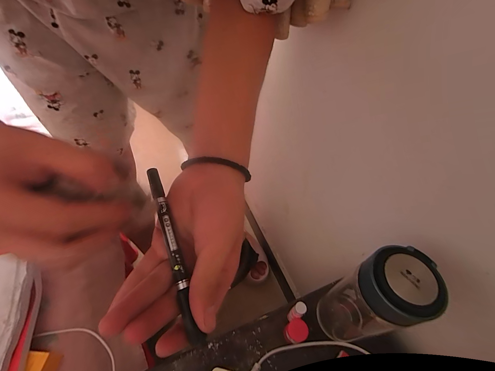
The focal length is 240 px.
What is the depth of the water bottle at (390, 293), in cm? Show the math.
Endpoints: (316, 318), (445, 283)
True size ≈ 17.5 cm
Apparent size = √((445 − 316)² + (318 − 283)²) = 134 px
Distance from the camera = focal length × true size ÷ apparent size = 240 × 17.5 ÷ 134 = 31.3 cm
